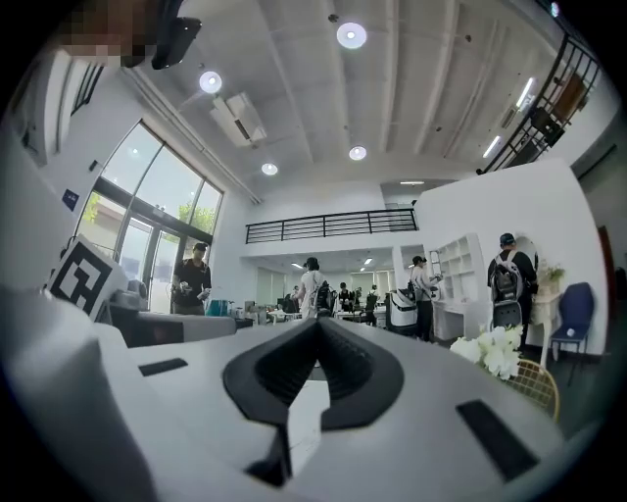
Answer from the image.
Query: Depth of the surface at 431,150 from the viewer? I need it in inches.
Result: 177.2
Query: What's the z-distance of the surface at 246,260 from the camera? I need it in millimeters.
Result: 5524
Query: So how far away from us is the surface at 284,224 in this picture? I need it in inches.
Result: 213.2
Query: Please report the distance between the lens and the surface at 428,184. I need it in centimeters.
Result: 527.2
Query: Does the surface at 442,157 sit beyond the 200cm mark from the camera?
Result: yes
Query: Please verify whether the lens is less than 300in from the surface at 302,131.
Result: yes
